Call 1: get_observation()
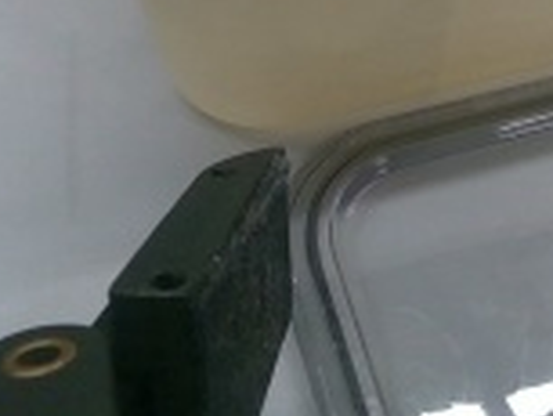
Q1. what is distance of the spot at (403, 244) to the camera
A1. Around 6.5 inches.

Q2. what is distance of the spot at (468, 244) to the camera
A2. Around 6.5 inches.

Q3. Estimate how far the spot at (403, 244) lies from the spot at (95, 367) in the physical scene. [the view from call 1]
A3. Around 4.1 inches.

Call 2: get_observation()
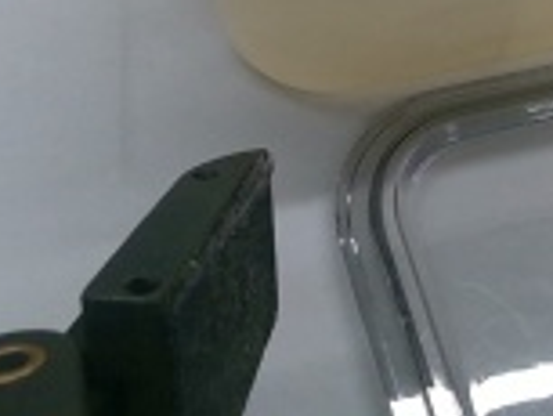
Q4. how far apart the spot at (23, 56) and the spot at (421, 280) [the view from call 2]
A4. Around 4.0 inches.

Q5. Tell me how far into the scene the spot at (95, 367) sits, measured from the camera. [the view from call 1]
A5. Around 2.7 inches.

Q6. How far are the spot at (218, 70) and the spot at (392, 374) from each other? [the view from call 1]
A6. Around 2.7 inches.

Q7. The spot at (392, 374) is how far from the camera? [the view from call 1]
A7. Around 6.0 inches.

